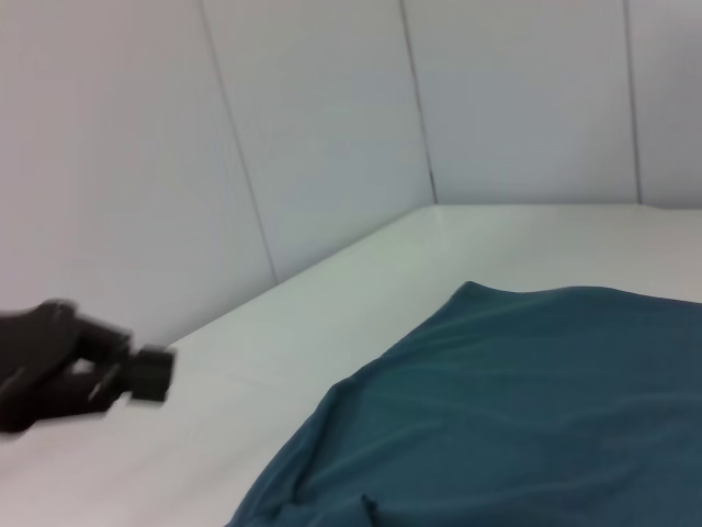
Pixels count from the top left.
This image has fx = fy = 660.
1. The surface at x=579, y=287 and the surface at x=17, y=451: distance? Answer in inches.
~24.2 inches
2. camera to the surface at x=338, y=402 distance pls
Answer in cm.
~61.8 centimetres
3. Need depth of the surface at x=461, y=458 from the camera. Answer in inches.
~19.9 inches
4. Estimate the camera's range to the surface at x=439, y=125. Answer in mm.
~1181 millimetres
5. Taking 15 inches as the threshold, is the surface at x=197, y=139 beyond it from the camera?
Yes
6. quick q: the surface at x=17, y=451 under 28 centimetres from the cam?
No
